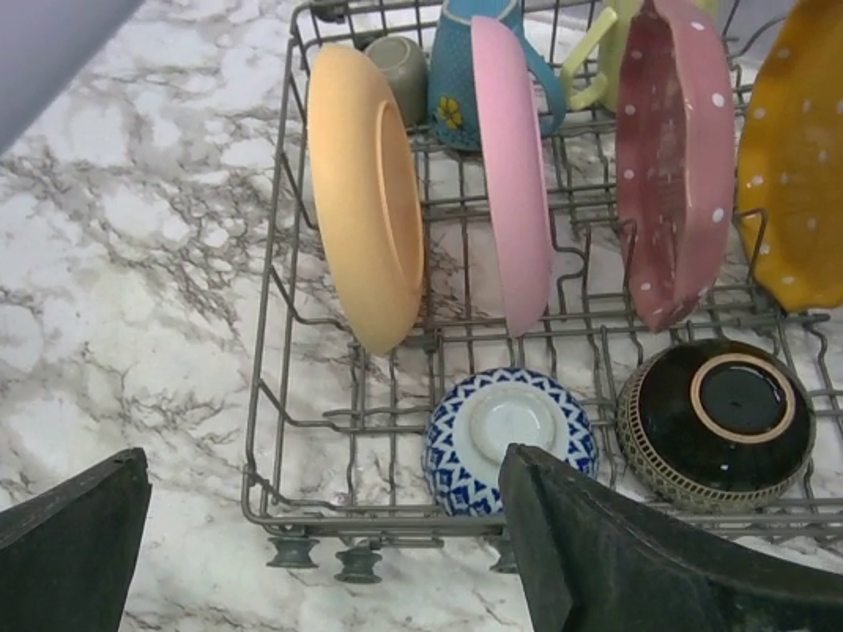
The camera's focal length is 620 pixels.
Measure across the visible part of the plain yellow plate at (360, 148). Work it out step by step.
Actual size ≈ 18.0 cm
Edge pixels: (347, 48), (387, 351)
Size in pixels = sqrt((387 - 347)^2 + (351 - 48)^2) = 306 px
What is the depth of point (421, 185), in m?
0.536
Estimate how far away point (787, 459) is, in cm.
34.3
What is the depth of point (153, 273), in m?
0.549
